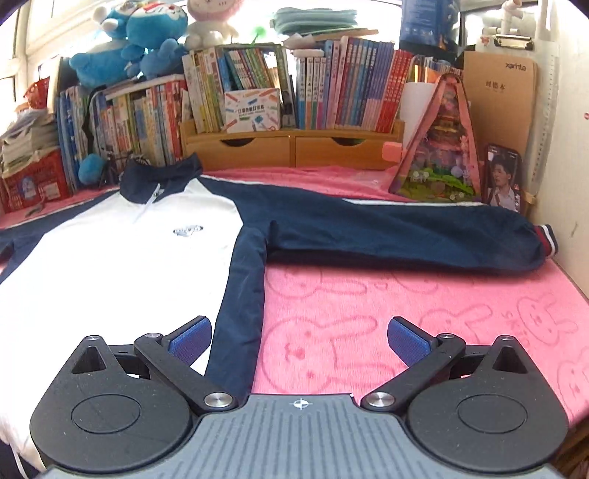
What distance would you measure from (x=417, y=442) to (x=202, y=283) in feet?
0.827

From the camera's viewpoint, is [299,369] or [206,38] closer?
[299,369]

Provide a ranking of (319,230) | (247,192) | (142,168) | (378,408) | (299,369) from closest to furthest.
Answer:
(378,408), (299,369), (319,230), (247,192), (142,168)

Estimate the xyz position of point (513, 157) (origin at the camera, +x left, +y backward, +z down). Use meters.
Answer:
(-0.382, -0.364, -0.174)

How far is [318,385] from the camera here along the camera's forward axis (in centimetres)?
18.7

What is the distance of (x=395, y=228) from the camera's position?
1.136ft

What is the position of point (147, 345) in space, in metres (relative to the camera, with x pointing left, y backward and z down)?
(0.050, -0.077, 0.030)

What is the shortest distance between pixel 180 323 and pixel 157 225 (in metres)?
0.212

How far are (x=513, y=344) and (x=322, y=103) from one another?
1.910 ft

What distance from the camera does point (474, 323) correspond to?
9.05 inches

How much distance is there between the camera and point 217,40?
47.8 centimetres

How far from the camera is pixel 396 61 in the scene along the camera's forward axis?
0.478 meters

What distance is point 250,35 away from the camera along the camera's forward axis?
1.647 ft

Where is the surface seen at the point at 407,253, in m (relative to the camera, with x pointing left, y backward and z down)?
(-0.122, -0.301, -0.001)

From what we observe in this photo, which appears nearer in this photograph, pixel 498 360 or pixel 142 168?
pixel 498 360

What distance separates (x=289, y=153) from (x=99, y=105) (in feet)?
1.640

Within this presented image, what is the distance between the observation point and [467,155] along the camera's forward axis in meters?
0.381

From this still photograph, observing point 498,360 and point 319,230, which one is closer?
point 498,360

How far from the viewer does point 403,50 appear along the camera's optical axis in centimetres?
46.1

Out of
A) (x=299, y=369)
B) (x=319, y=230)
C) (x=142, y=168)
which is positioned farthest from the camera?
(x=142, y=168)

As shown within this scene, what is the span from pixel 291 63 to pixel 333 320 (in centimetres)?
55.2

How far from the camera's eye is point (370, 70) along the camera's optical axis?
501 mm

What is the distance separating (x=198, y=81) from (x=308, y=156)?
1.044ft
